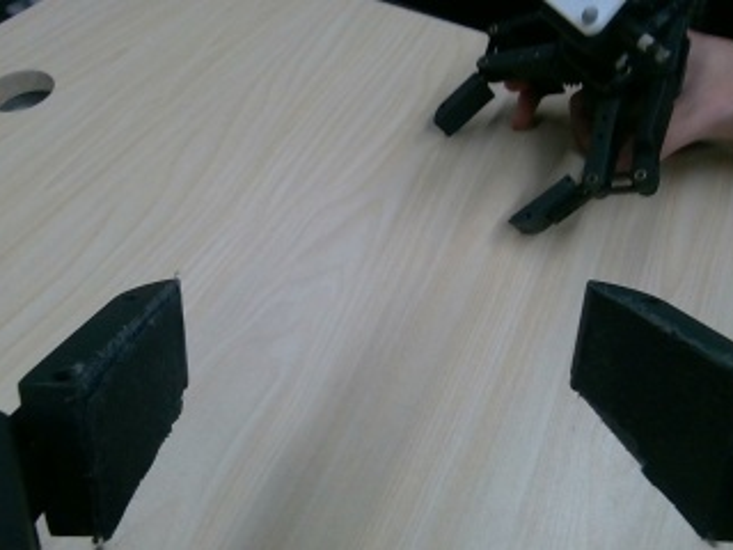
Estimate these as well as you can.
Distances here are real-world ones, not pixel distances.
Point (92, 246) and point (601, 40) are 29 cm apart.
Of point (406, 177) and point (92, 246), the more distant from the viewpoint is point (406, 177).
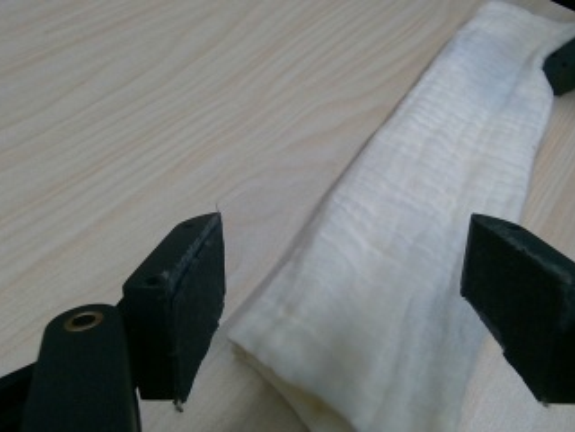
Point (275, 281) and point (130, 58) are 16 cm apart.
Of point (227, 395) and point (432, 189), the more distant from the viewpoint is point (432, 189).
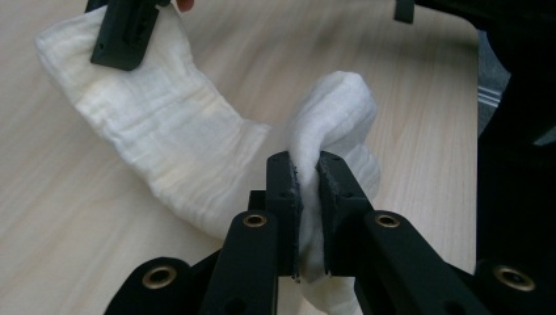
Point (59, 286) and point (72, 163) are 9 cm apart.
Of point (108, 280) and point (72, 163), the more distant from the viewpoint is point (72, 163).
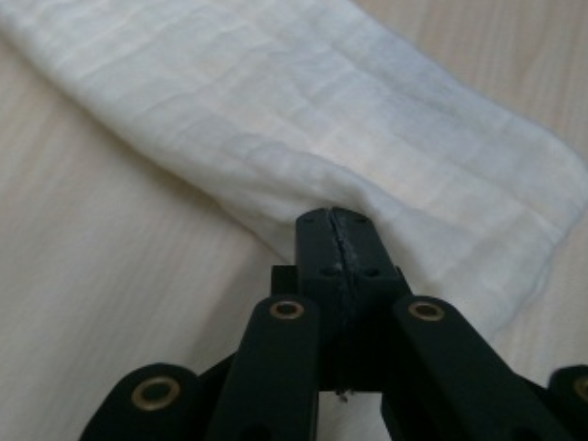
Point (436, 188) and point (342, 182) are 3 cm apart.
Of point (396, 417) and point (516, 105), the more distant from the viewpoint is point (516, 105).
